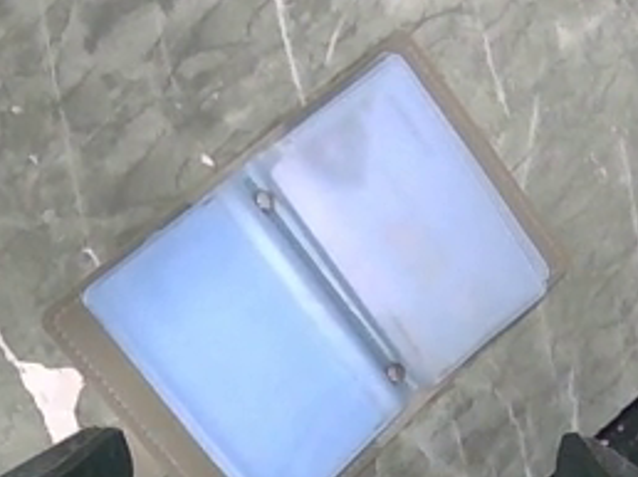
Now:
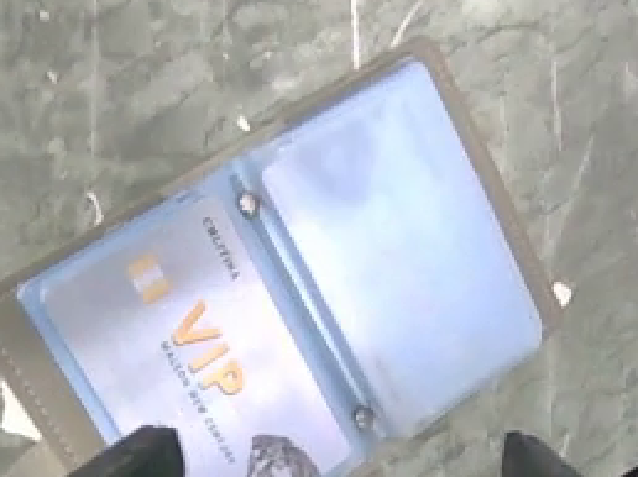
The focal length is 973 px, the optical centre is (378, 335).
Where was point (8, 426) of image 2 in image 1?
hidden
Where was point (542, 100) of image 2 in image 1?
[481, 73]
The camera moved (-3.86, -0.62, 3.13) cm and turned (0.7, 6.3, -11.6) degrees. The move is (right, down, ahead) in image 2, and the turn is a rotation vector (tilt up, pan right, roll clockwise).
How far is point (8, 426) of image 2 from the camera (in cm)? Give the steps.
In image 1: hidden, so can't triangulate
Depth ≈ 24.5 cm
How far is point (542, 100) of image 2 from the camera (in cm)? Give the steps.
In image 1: (481, 73)
Lens distortion: small
Without the rotation = (481, 73) rotated by (-0.7, -6.3, 11.6) degrees = (423, 103)
Parallax in x = 423 − 542 = -119 px
Pixels from centre = 423 − 378 = 45 px
Depth = (focal length × move right − pixels from centre × move ahead) ÷ parallax = (973 × (-3.86) − 45 × 3.13) ÷ (-119) = (-3755.78 − 140.85) ÷ (-119) = -3896.63 ÷ (-119) = 32.7 cm
